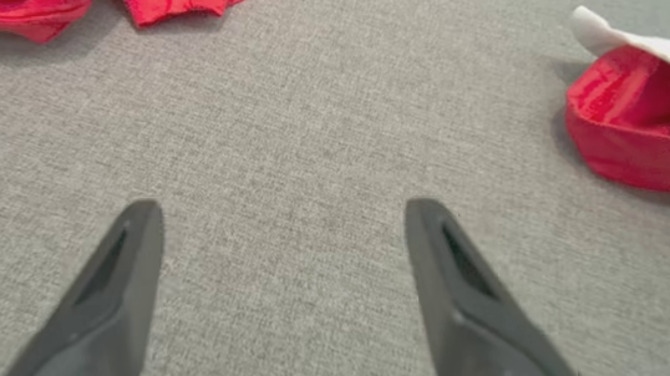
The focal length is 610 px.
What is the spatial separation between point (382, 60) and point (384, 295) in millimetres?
110

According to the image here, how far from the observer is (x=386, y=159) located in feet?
0.69

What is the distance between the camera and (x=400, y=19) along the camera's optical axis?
275 mm

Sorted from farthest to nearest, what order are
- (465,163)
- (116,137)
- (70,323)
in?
1. (465,163)
2. (116,137)
3. (70,323)

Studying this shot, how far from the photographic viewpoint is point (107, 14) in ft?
0.77

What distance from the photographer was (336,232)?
0.608 ft

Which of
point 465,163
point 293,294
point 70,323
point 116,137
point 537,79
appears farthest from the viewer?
point 537,79

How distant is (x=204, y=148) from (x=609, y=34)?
0.16 metres

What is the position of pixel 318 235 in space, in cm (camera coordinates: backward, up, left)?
(-18.3, -1.4, 0.5)

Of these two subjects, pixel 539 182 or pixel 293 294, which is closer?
pixel 293 294

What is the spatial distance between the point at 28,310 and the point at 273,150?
88mm

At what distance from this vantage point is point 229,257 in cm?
17.2

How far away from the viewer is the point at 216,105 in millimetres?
210

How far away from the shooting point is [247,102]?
21.4 cm

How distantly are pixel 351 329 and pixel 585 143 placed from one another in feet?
0.37

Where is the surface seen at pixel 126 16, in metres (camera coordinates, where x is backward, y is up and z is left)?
(-0.235, 0.068, 0.082)

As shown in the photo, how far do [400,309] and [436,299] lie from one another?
8.7cm

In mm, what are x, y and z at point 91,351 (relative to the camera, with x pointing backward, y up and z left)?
(-73, -20, 29)

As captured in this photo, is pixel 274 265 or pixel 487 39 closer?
pixel 274 265

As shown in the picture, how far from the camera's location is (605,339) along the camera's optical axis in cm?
18.2

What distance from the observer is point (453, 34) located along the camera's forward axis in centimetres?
27.4

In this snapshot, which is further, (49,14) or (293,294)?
(49,14)

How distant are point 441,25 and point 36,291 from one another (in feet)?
0.67
